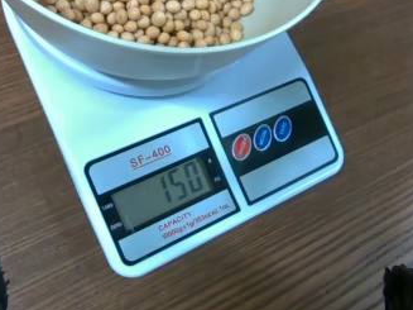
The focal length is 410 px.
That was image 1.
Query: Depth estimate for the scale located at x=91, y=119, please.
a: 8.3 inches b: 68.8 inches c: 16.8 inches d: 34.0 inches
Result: a: 8.3 inches
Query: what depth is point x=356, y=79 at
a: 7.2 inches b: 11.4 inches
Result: b: 11.4 inches
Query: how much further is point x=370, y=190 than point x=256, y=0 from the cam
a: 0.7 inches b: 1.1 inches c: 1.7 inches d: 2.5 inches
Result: c: 1.7 inches
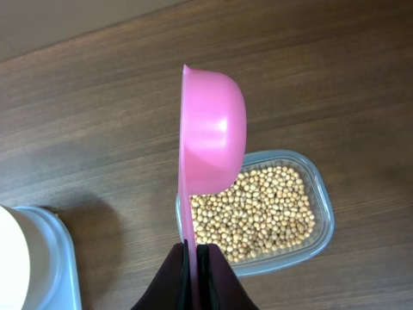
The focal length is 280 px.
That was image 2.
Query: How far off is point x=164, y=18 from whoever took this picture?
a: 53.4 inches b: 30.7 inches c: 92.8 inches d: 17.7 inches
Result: d: 17.7 inches
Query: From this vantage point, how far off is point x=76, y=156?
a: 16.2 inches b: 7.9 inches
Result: a: 16.2 inches
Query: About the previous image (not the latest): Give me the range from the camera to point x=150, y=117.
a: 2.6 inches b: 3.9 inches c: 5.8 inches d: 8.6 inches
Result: d: 8.6 inches
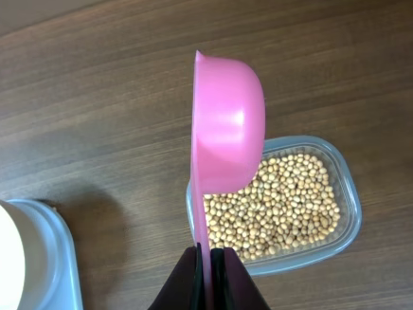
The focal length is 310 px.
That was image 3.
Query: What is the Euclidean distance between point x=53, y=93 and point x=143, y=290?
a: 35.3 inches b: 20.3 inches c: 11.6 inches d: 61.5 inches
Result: c: 11.6 inches
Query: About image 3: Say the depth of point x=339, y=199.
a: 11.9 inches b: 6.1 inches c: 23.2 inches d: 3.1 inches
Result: a: 11.9 inches
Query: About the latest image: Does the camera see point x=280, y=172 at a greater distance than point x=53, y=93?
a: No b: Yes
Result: a: No
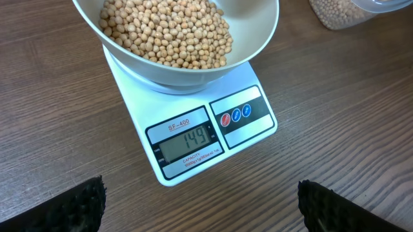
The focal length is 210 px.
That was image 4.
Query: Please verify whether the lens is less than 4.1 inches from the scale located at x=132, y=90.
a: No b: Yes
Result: a: No
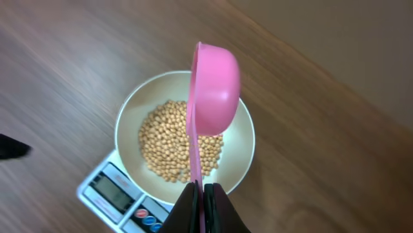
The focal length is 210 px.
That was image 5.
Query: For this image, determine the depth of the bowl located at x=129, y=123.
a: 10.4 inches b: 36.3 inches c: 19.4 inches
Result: a: 10.4 inches
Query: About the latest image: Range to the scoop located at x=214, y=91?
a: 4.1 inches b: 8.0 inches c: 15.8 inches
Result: a: 4.1 inches
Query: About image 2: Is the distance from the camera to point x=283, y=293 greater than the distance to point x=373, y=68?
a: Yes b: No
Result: b: No
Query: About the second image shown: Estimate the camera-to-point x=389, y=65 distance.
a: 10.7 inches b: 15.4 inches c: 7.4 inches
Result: b: 15.4 inches
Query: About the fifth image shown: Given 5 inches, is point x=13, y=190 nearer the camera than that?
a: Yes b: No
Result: b: No
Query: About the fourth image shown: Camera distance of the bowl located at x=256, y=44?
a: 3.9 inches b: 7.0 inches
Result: b: 7.0 inches
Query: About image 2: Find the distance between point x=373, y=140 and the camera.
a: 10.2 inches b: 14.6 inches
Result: b: 14.6 inches
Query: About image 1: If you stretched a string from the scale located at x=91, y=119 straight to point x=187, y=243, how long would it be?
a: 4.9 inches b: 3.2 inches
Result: b: 3.2 inches
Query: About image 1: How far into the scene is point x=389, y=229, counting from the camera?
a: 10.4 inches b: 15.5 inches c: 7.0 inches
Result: a: 10.4 inches
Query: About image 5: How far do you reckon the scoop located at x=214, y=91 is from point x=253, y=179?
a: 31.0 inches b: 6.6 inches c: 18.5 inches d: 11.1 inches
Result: d: 11.1 inches
